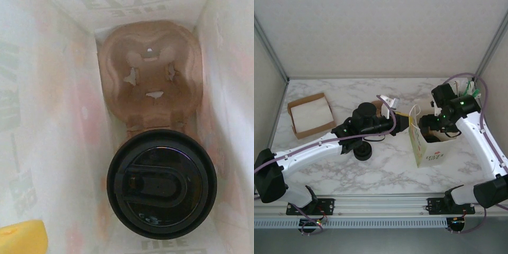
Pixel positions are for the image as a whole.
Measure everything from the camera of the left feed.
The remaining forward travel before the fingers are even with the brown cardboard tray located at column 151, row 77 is 8 inches.
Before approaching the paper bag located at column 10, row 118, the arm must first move 3 inches to the left and 1 inch up.
